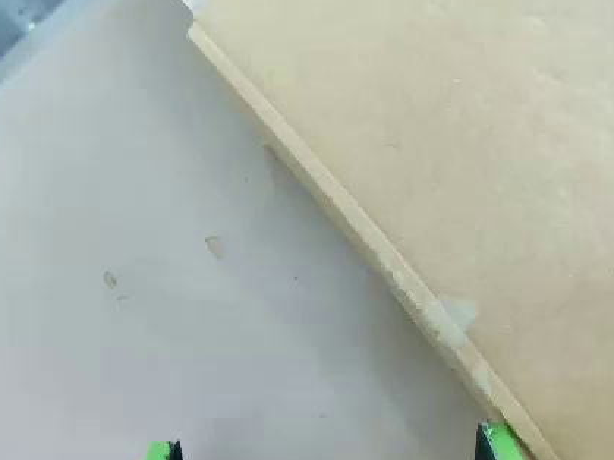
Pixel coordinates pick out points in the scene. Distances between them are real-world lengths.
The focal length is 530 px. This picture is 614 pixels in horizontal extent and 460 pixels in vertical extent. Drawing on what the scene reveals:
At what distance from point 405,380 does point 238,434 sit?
0.270 ft

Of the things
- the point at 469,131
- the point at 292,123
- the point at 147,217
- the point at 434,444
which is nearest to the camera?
the point at 469,131

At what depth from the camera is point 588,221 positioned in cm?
11.1

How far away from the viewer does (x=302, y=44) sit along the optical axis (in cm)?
14.3

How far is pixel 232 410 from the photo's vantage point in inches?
9.39

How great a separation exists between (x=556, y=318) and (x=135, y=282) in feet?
0.675

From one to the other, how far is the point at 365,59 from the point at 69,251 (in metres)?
0.207

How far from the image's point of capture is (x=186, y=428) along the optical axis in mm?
240

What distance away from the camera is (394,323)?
23.6 cm

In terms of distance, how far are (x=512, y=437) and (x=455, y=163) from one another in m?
0.073

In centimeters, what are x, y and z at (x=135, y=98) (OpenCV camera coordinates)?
(-9.6, -7.6, 28.6)

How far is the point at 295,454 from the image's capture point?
0.752ft

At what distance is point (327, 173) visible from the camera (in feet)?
0.477

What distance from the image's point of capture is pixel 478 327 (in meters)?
0.129

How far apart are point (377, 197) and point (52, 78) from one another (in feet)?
0.845

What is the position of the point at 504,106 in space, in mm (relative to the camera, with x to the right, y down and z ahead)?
(46, -30, 117)

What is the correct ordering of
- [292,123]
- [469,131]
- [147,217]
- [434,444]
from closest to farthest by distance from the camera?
[469,131] → [292,123] → [434,444] → [147,217]

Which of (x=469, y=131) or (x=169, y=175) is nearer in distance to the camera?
(x=469, y=131)

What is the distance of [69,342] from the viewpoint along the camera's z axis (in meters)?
0.260

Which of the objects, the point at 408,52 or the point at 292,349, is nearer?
the point at 408,52

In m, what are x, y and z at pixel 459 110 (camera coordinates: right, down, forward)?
(0.037, -0.029, 0.123)
